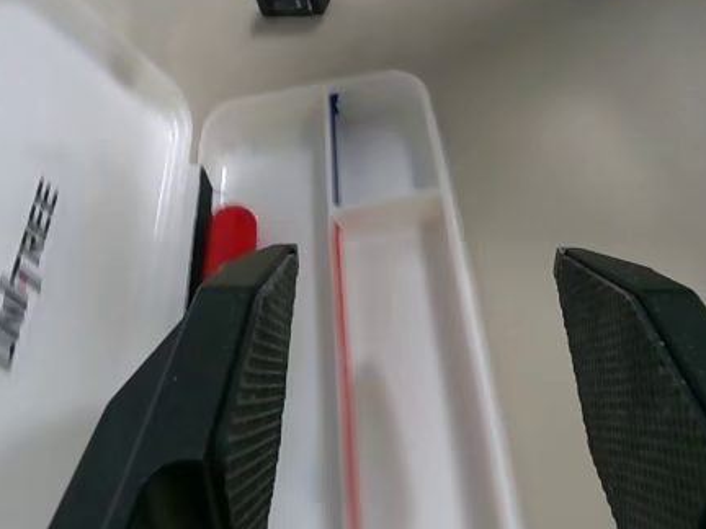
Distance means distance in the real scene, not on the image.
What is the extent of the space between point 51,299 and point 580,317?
126 millimetres

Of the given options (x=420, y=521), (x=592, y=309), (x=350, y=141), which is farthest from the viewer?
(x=350, y=141)

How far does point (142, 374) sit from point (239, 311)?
0.012 m

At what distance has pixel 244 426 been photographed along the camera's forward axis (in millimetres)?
68

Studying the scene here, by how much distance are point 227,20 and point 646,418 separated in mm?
270

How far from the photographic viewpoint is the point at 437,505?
16.8 centimetres

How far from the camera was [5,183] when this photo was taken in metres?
0.156

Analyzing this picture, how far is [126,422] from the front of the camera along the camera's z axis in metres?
0.066

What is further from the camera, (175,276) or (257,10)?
(257,10)

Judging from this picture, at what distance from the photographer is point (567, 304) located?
98 mm

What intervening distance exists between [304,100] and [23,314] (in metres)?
0.134

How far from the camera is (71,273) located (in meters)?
0.168

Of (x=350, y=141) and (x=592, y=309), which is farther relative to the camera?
(x=350, y=141)

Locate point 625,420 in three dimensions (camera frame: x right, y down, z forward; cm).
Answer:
(3.2, 1.9, 7.6)

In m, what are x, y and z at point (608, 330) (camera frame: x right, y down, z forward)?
(0.032, 0.008, 0.080)

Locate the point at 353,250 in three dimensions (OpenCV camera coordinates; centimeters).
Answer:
(0.0, -0.5, 21.7)

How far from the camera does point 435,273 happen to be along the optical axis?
0.202m

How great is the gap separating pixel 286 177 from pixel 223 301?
16.2 cm

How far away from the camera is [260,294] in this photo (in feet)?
0.255

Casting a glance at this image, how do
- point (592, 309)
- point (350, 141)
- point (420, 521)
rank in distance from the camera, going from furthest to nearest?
1. point (350, 141)
2. point (420, 521)
3. point (592, 309)

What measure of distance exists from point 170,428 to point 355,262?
0.505 ft

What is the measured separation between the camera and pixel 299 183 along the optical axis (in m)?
0.232
